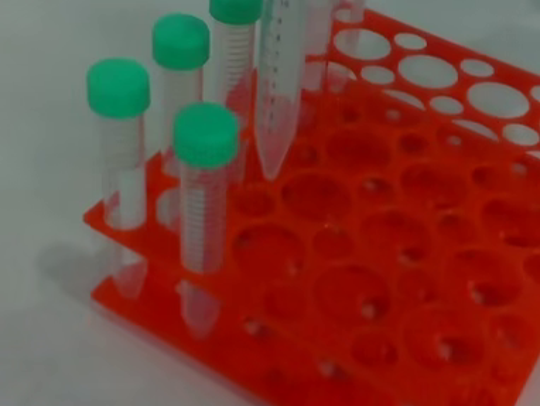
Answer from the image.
Query: Is the spot at <501, 33> further back in the scene than the spot at <437, 256>?
Result: yes
Query: Work out how far the spot at <64, 374> is from the camera's viewpoint. Use metres. Round it.
Result: 0.33 metres
Query: Is the spot at <392, 327> more in the foreground than the spot at <269, 177>?
Result: yes
